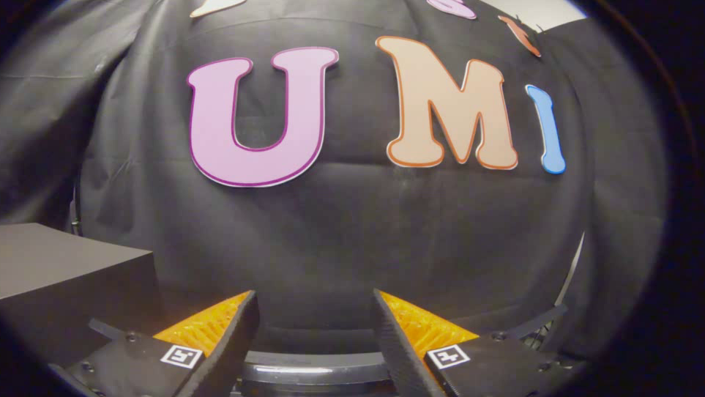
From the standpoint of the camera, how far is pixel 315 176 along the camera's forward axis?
34.8cm

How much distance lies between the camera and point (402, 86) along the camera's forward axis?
1.264 ft

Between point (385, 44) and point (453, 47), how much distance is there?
0.19 m

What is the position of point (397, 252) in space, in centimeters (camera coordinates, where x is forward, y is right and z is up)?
(37.6, 7.5, -9.9)

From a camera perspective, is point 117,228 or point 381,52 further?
point 381,52

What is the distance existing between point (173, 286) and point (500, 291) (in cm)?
66.7

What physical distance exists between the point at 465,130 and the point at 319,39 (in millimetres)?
345

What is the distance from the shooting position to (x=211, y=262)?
12.45 inches

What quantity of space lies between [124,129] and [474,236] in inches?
28.57

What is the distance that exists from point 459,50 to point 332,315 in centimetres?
69.8

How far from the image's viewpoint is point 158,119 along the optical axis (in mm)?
304

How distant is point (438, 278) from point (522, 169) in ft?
1.12

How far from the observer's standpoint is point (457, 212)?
0.40 m

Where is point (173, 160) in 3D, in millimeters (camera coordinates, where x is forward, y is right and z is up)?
(309, -288, 75)

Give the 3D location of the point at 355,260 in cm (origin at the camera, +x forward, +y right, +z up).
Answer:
(36.2, 0.6, -11.0)

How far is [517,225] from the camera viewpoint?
44.0 centimetres

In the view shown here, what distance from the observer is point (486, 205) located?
41.7cm

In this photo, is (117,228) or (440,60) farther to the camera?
(440,60)

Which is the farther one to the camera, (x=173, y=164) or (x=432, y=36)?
(x=432, y=36)

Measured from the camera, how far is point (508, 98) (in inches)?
17.69

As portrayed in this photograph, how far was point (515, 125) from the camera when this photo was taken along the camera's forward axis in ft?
1.48
